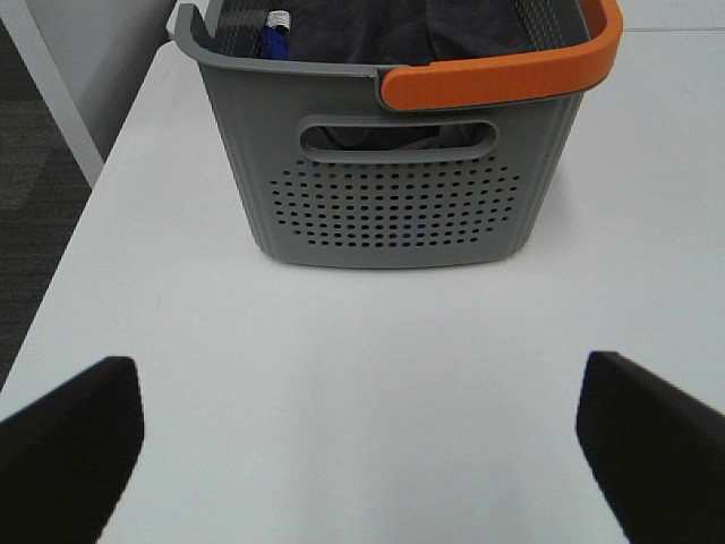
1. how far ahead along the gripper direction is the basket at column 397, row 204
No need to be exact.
about 27 centimeters
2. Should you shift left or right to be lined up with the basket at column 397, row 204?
right
